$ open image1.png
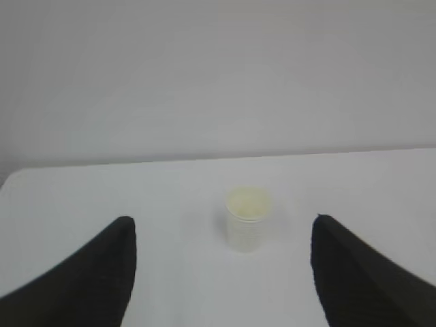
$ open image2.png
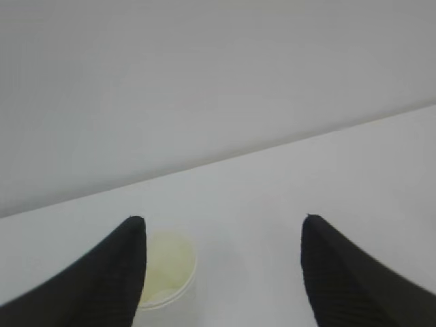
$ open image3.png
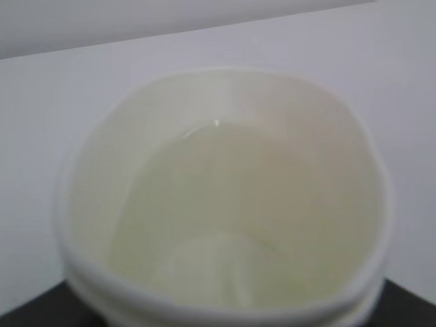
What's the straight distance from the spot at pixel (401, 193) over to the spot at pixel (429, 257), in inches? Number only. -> 1.4
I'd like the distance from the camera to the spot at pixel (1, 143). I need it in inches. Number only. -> 7.9
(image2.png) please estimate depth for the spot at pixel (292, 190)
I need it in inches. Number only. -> 18.3
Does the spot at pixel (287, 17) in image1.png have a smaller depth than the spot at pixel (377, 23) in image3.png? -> no
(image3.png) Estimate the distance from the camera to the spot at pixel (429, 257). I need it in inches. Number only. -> 5.5
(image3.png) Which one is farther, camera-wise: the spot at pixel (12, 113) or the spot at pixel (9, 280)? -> spot at pixel (12, 113)
